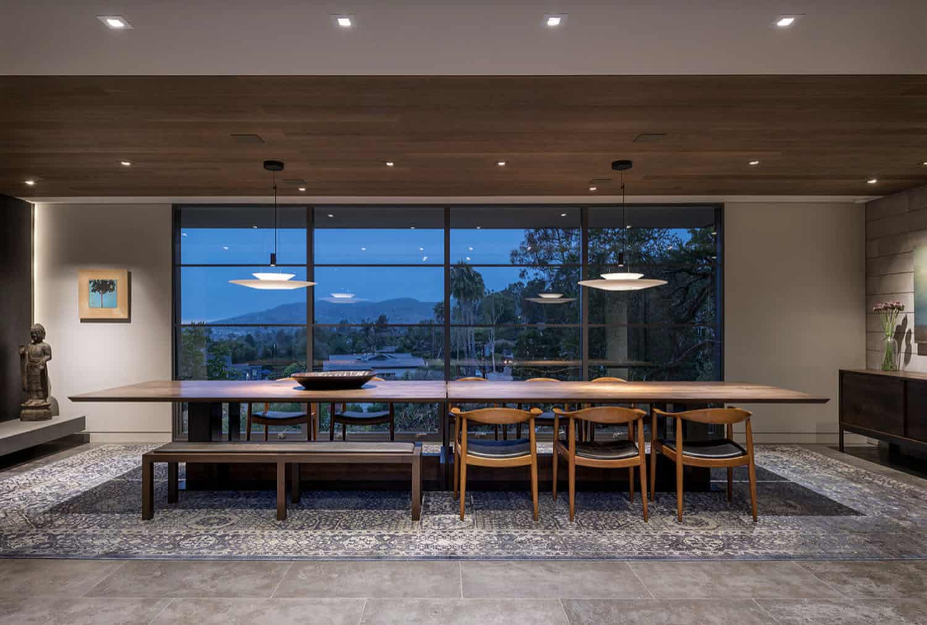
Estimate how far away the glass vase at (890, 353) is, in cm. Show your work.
Opposite edges: (892, 335), (888, 371)
Actual span ≈ 38.8 cm
Apparent span = √((892 - 888)² + (371 - 335)²) = 36 px
Focal length ≈ 530 px
Depth = focal length · actual span / apparent span = 530 · 38.8 / 36 = 571.2 cm
